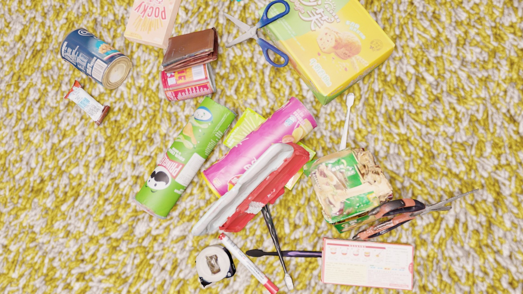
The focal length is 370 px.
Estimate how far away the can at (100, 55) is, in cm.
73.0
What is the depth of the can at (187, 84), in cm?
71.3
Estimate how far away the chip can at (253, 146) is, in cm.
65.5
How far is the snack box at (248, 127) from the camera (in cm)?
70.4
